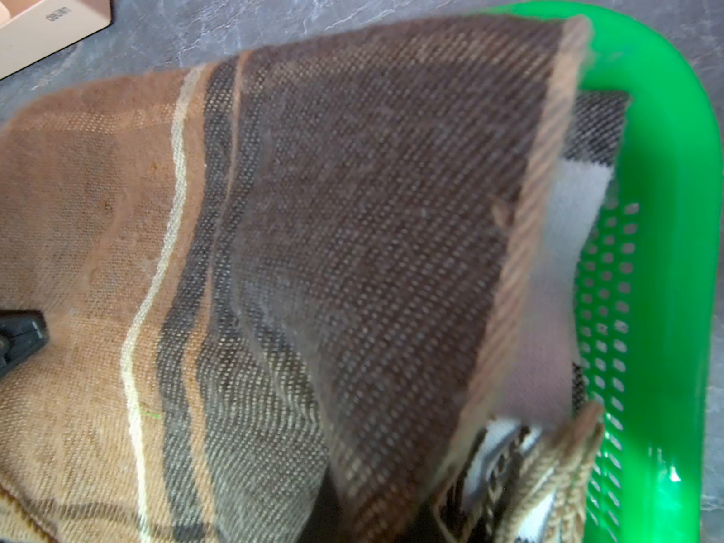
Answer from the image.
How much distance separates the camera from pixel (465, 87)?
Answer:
6.9 cm
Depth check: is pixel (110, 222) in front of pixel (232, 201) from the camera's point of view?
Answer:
no
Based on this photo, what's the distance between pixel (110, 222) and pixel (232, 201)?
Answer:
7.9 cm
